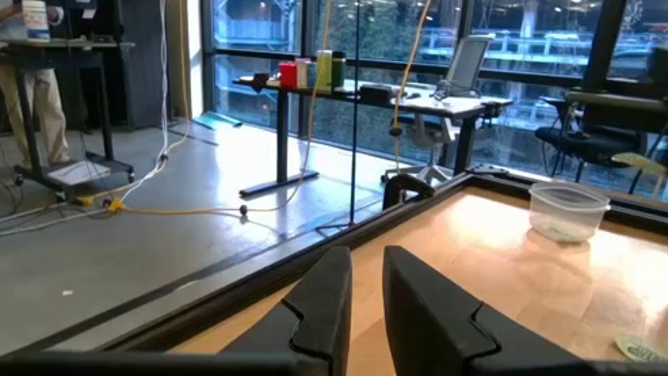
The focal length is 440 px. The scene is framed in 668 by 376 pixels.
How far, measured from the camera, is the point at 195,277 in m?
1.971

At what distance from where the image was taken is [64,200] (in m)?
2.673

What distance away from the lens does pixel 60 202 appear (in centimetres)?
263.8

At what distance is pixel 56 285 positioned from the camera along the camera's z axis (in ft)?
6.019

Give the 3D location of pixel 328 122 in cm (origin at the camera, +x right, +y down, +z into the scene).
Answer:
(-5.3, -57.4, 387.9)

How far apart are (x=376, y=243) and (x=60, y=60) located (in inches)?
112.91

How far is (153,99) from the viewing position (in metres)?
4.316

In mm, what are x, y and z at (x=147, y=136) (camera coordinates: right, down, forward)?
(-1819, -500, 4171)

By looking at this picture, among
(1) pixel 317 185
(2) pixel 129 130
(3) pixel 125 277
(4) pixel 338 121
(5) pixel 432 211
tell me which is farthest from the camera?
(2) pixel 129 130

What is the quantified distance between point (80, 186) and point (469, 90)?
2.573 metres

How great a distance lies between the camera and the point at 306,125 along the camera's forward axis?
384.0 cm

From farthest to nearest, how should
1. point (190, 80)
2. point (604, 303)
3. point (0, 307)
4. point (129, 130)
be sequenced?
point (190, 80), point (129, 130), point (0, 307), point (604, 303)

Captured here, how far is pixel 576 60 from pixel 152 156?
3.210 meters

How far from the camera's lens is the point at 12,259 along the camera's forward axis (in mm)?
1993

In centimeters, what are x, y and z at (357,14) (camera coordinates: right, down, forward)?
(18.1, -139.2, 352.1)

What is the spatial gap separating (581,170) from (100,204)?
3006mm

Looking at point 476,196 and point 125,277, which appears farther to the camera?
point 125,277

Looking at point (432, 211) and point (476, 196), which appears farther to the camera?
point (476, 196)

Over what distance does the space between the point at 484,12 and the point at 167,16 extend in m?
3.035

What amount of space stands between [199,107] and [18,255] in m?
3.022

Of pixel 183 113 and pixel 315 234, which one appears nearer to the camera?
pixel 315 234

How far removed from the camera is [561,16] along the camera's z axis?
2900 millimetres

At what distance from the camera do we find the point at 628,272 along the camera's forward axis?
54.2 centimetres
